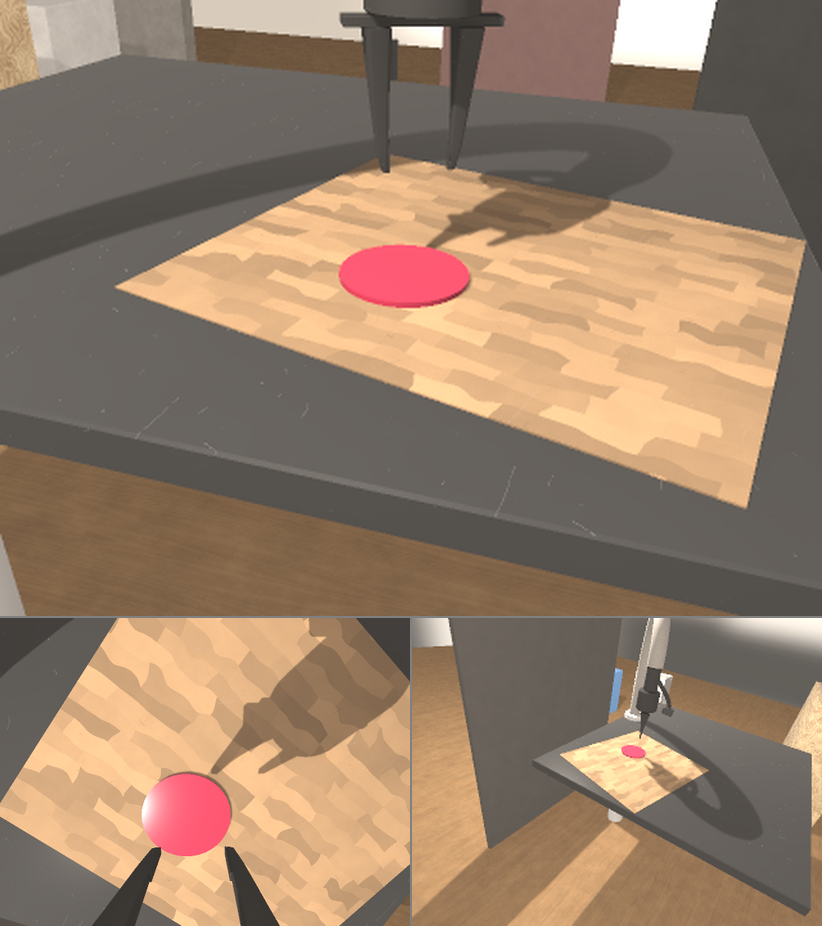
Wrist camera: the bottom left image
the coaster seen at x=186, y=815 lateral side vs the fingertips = left
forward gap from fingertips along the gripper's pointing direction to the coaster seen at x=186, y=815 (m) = 0.069
